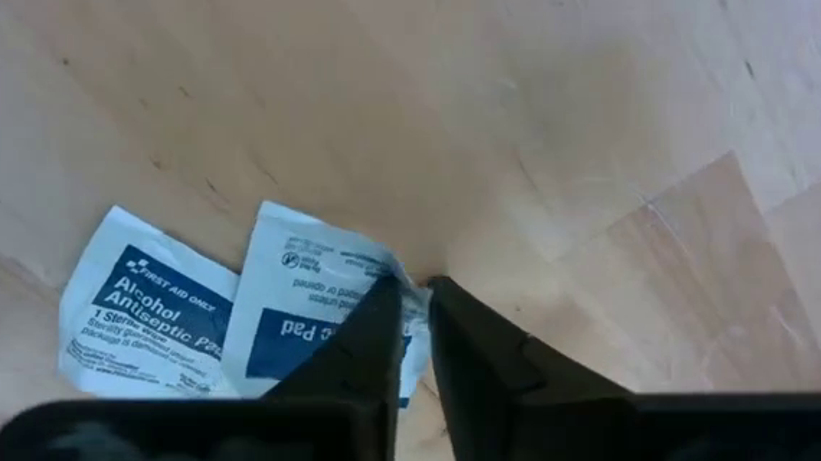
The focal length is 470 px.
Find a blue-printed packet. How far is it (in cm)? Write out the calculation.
Location: (149, 294)
Edge pixels: (61, 302), (231, 302)
Size in pixels = 231 − 61 = 170 px
Actual size ≈ 3.5 cm
Depth = focal length × actual size ÷ size in pixels = 470 × 3.5 ÷ 170 = 9.7 cm
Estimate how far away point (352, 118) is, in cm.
8.4
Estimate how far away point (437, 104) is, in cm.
8.4
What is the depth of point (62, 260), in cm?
9.3
